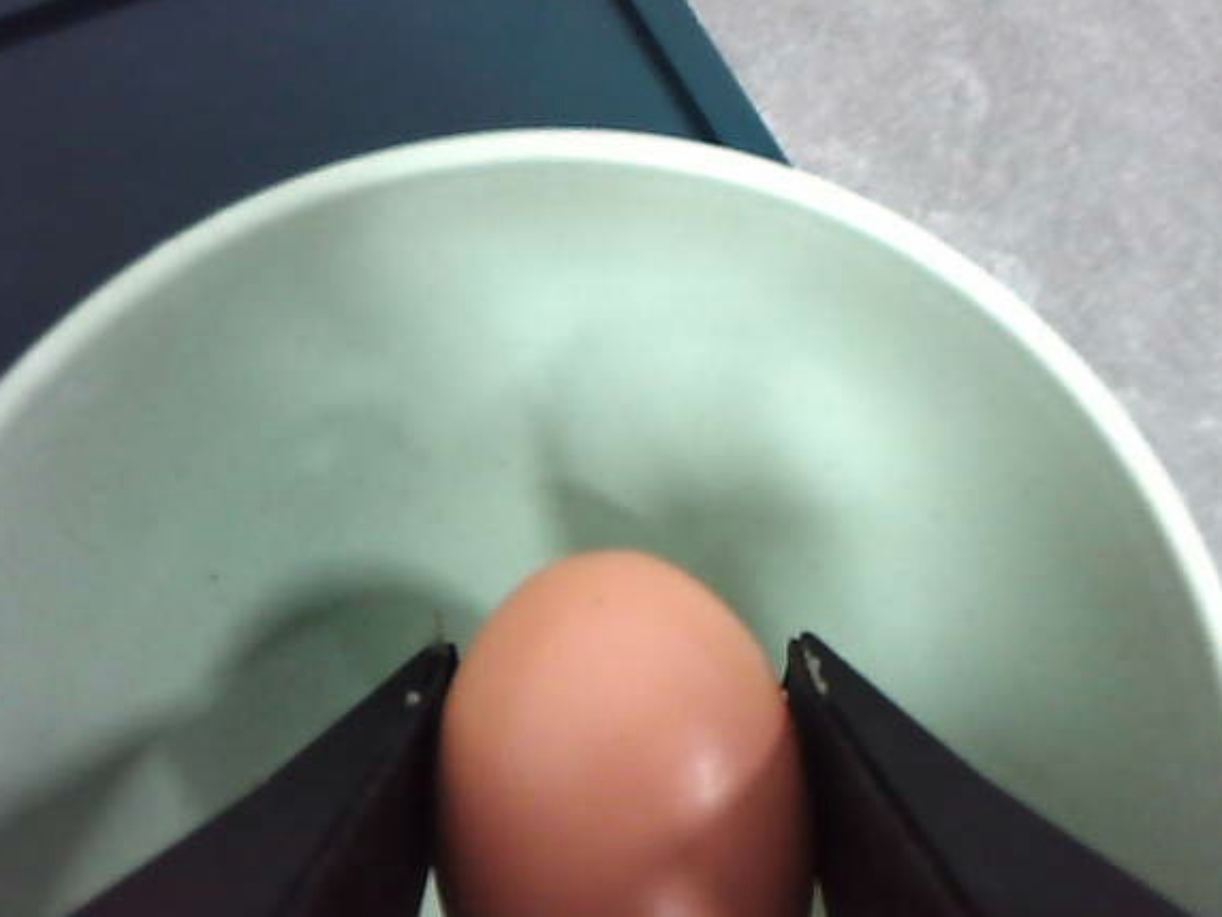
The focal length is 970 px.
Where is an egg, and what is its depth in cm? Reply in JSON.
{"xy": [624, 796], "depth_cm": 9.5}
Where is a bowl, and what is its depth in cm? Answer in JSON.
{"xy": [443, 364], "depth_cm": 12.5}
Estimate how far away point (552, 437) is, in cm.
13.9
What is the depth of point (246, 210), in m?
0.094
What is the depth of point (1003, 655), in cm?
12.7
